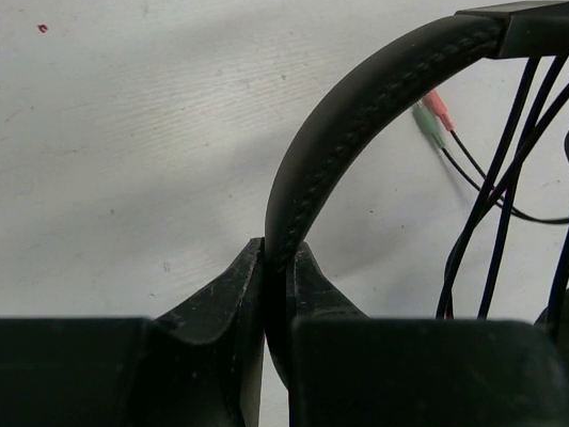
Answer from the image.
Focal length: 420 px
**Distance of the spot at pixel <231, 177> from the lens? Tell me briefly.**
Approximately 262 millimeters.

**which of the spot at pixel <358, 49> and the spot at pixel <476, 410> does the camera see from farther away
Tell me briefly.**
I think the spot at pixel <358, 49>.

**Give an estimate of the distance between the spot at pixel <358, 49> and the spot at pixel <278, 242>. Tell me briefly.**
My estimate is 209 millimeters.

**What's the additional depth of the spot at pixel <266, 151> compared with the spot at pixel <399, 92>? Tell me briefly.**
Around 168 millimeters deeper.

